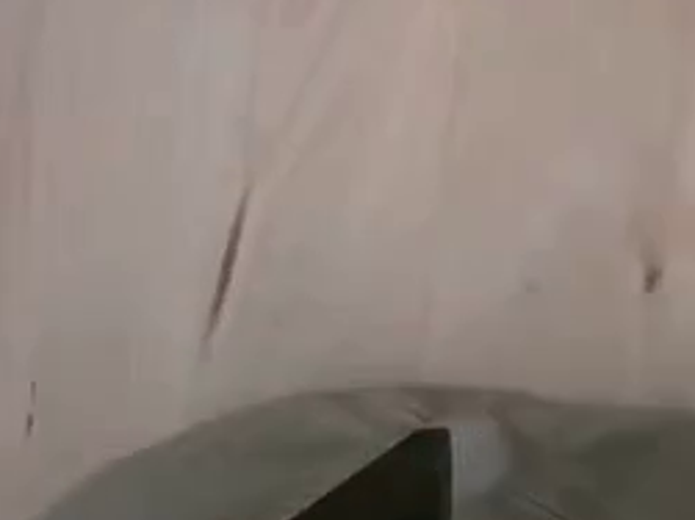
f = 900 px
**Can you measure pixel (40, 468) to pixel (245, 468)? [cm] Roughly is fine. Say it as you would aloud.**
four centimetres

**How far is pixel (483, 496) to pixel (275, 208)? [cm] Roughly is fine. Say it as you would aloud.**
seven centimetres

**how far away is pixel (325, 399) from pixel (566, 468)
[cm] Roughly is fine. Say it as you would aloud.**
five centimetres

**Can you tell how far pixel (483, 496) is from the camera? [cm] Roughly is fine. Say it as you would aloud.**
eighteen centimetres

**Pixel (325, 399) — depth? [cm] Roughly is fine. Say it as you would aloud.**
nineteen centimetres

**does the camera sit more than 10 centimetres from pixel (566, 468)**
yes

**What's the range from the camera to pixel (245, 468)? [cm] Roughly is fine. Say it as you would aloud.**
nineteen centimetres

